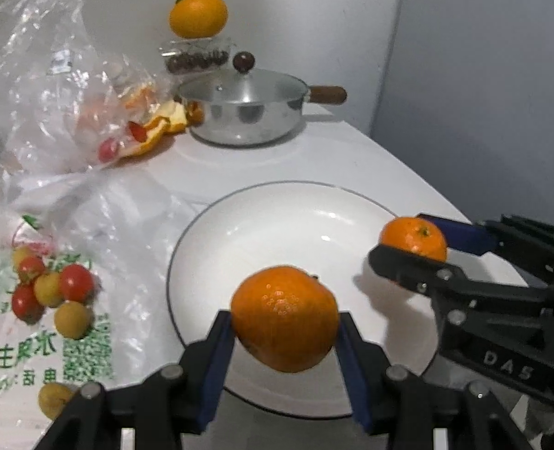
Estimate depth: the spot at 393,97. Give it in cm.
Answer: Maybe 49.2 centimetres.
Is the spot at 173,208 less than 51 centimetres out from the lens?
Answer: yep
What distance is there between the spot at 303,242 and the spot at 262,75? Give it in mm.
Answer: About 262 millimetres, straight-line.
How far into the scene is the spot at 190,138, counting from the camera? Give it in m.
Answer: I'd estimate 0.349 metres.
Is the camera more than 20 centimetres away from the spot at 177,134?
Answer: yep
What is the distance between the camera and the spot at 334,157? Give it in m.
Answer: 0.335 metres.
